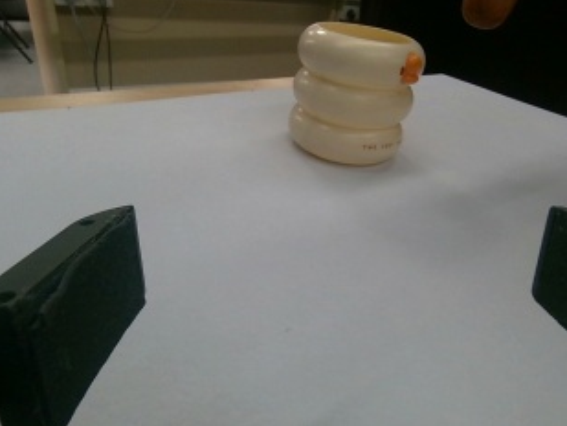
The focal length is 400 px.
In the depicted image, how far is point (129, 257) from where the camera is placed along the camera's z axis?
0.09 metres

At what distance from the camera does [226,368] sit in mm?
166

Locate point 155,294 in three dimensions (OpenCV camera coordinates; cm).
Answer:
(-6.3, 4.0, 19.7)

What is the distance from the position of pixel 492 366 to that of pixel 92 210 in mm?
237

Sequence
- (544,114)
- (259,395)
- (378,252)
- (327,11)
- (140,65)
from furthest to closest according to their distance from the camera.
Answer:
(327,11)
(140,65)
(544,114)
(378,252)
(259,395)

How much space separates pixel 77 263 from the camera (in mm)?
69

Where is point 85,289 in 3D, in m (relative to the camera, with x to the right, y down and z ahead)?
(-0.035, 0.013, 0.071)

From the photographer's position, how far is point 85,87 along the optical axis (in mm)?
1455

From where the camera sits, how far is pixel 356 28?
350 mm

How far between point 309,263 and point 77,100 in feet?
1.17

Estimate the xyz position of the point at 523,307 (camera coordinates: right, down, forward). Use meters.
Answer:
(0.134, 0.053, 0.217)

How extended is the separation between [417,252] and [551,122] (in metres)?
0.41

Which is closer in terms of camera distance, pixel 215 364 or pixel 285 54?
pixel 215 364

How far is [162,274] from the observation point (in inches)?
8.24

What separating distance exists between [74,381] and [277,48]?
183.6 centimetres

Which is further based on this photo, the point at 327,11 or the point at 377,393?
the point at 327,11

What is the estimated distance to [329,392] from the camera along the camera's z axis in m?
0.16

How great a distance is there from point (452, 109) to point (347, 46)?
0.934 ft

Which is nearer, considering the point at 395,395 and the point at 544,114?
the point at 395,395

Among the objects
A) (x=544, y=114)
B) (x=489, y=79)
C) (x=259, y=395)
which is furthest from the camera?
(x=489, y=79)

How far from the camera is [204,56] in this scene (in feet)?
5.26

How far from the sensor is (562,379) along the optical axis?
0.18 metres

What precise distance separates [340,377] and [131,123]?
297 mm
